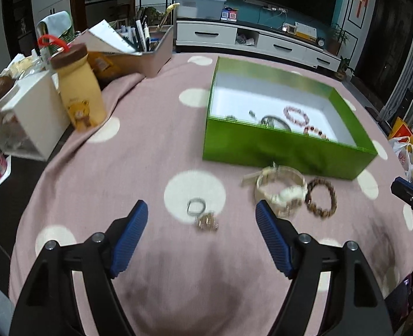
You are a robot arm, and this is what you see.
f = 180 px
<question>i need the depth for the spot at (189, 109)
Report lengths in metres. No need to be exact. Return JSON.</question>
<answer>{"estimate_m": 0.31}</answer>
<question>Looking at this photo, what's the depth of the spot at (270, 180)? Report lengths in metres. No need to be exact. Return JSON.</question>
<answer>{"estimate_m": 0.23}</answer>
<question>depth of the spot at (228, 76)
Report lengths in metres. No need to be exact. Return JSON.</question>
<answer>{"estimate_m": 0.33}</answer>
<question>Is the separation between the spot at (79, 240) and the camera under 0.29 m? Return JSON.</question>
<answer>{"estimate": true}</answer>
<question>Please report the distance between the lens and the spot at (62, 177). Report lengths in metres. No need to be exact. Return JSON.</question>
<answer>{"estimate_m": 0.20}</answer>
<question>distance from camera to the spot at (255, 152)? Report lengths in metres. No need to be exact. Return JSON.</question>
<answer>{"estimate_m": 0.22}</answer>
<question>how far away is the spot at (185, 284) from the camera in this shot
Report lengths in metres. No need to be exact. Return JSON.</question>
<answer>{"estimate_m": 0.15}</answer>
